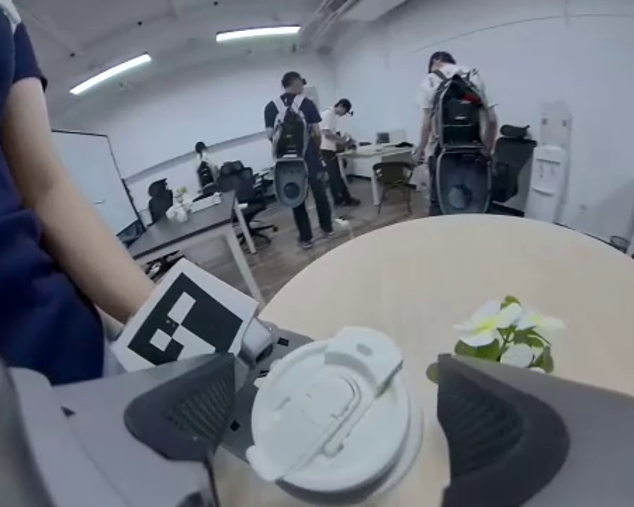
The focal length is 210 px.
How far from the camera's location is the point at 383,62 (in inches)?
100.91

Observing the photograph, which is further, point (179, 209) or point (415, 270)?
point (179, 209)

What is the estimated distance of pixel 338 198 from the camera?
10.838ft

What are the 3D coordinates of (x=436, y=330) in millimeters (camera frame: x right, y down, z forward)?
(189, 124, 299)

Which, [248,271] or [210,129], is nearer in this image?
[248,271]

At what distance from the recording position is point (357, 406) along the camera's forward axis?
7.9 centimetres

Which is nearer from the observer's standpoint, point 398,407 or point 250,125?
point 398,407

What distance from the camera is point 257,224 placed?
3.091m

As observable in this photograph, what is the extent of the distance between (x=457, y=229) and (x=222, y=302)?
2.061ft

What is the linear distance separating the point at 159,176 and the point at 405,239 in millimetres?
4485

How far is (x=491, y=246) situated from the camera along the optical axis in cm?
43.6

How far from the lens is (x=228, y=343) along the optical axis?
12.6 cm

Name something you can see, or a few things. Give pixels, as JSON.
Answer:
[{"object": "lid", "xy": [325, 407]}]

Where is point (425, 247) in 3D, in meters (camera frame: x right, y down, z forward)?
(0.276, -0.014, 0.504)

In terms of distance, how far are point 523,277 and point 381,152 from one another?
9.035 feet

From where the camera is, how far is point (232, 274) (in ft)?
7.155

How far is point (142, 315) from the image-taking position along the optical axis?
97 mm

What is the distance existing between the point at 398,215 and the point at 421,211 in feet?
1.000
